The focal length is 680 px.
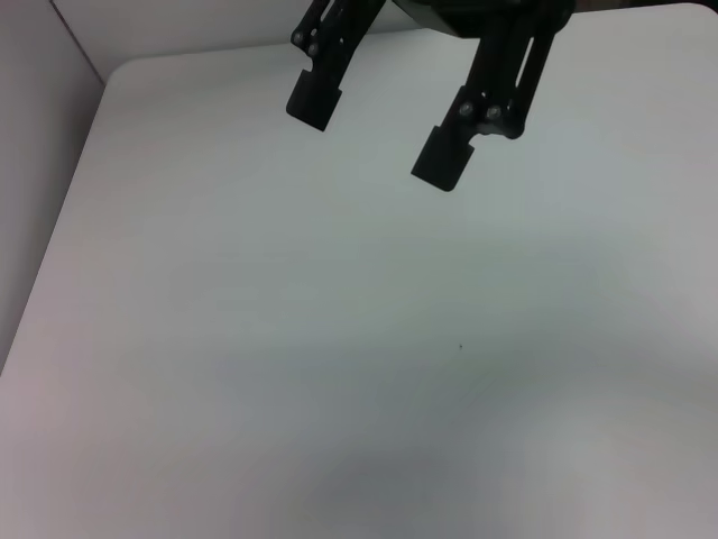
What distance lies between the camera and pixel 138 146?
623 mm

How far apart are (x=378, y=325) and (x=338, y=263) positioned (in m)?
0.062

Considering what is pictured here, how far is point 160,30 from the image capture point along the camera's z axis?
0.715 m

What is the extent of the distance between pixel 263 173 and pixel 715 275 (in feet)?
1.189

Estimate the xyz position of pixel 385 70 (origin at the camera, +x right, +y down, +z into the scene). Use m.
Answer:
(0.024, -0.185, 0.616)

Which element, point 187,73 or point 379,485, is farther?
point 187,73

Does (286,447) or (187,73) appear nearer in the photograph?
(286,447)

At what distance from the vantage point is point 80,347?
0.547 meters

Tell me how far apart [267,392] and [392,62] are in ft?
1.031

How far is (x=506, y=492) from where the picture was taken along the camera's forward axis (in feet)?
1.525

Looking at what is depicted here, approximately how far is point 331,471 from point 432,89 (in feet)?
1.091

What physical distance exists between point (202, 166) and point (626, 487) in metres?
0.418

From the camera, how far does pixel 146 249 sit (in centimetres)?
57.5

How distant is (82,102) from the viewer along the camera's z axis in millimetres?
731

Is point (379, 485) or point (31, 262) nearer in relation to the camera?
point (379, 485)

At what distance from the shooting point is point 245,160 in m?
0.599

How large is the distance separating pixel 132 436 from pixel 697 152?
0.483 meters

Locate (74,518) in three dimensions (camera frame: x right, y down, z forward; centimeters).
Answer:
(-20.3, 17.2, 49.5)

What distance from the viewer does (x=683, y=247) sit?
514 millimetres

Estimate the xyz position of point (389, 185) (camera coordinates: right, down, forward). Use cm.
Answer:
(2.6, -7.6, 56.8)

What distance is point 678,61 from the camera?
1.892 ft
